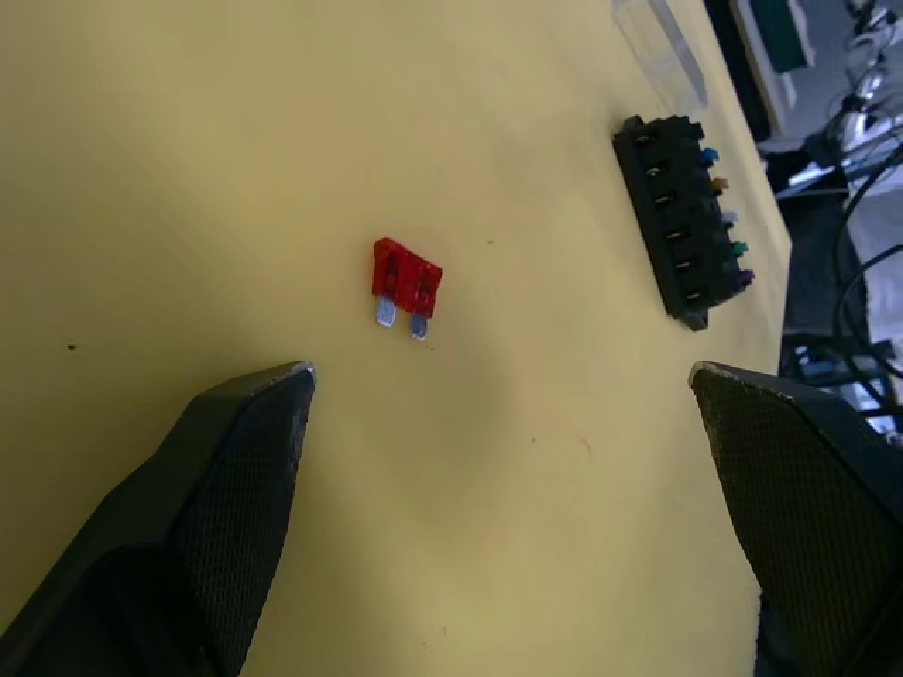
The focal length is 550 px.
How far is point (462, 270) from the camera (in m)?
0.145
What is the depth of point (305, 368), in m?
0.096
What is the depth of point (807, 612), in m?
0.067
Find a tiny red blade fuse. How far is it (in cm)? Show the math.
Location: (405, 278)
Edge pixels: (392, 327), (410, 251)
Size in pixels = sqrt((410 - 392)^2 + (327 - 251)^2) = 78 px
Physical size: about 1.8 cm
Depth = focal length * physical size / size in pixels = 550 * 1.8 / 78 = 12.7 cm
